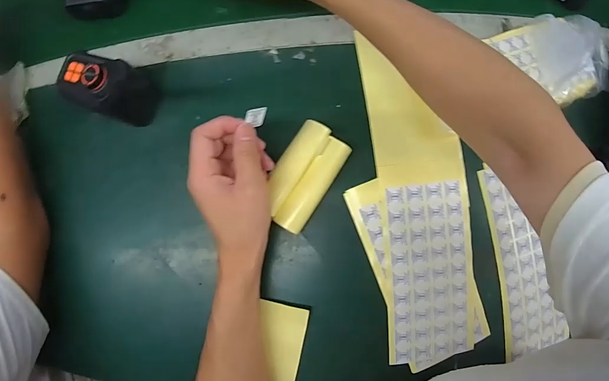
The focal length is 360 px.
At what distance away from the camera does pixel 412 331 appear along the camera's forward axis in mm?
344

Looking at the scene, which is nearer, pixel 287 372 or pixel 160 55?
pixel 287 372

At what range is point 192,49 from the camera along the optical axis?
38.5cm

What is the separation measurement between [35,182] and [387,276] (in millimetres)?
436

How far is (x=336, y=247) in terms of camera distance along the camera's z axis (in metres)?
0.361

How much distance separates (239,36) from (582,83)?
0.421 m

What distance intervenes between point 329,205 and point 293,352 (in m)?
0.158

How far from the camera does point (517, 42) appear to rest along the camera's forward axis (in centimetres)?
34.0

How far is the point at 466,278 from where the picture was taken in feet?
1.135

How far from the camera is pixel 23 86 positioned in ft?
1.271

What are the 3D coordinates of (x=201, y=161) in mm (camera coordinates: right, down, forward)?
(-83, -22, 282)

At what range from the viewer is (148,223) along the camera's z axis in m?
0.370

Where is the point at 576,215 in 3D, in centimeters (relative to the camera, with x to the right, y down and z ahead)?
(16.4, 1.9, 17.3)

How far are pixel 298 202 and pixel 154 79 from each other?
0.742 ft

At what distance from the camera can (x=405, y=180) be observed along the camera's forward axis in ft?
1.171

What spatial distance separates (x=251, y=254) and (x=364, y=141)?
163mm

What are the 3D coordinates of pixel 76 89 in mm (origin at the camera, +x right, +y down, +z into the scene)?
(-230, -99, 304)

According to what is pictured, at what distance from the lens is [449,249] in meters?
0.348

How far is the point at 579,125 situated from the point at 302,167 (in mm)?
430

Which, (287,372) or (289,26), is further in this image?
(289,26)
